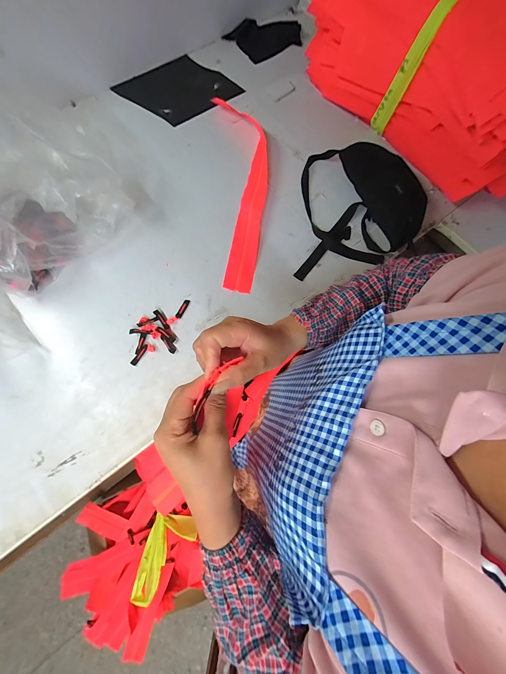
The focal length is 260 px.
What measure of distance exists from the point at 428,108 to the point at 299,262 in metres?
0.43

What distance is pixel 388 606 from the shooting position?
0.469 ft

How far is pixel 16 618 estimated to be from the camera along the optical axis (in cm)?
94.1

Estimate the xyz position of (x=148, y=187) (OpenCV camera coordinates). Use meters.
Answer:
(-0.254, -0.364, 0.622)

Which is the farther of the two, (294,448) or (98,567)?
(98,567)

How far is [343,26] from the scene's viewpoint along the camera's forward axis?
0.59m

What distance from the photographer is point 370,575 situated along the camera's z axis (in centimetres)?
15.4

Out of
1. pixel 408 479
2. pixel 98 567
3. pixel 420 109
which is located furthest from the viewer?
pixel 98 567

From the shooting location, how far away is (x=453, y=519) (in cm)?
13.1

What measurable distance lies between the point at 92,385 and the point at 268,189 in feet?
1.92

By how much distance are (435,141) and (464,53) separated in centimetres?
13.4

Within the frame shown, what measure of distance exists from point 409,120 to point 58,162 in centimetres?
80.1

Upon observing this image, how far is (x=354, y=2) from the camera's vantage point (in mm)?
528

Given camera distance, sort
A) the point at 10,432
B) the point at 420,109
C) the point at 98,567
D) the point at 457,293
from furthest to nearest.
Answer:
the point at 98,567
the point at 420,109
the point at 10,432
the point at 457,293

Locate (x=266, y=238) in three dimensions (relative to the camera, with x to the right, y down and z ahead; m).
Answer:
(0.032, -0.227, 0.591)

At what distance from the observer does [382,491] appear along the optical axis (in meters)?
0.17

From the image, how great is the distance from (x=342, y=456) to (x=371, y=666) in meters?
0.11

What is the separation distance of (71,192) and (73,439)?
1.575 feet

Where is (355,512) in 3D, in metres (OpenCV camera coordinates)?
(0.072, 0.124, 0.180)

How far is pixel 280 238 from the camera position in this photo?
595 mm

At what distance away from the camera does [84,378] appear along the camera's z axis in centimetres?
49.9

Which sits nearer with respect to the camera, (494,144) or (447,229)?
(494,144)
